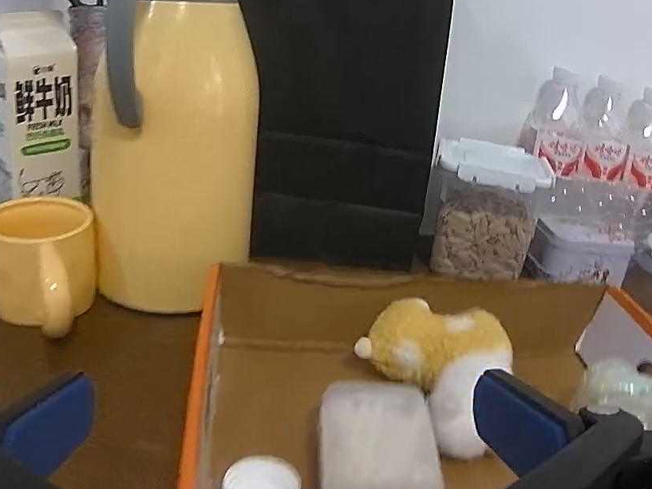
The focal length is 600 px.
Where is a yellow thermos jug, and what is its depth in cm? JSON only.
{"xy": [175, 85], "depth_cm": 42.0}
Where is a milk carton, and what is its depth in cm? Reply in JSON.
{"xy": [33, 57], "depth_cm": 49.2}
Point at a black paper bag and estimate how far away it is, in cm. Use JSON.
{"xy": [344, 17], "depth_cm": 53.2}
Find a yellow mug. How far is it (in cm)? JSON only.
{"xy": [47, 291], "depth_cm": 39.2}
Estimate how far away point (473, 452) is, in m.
0.332
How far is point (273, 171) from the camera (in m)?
0.589
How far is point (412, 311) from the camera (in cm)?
41.6
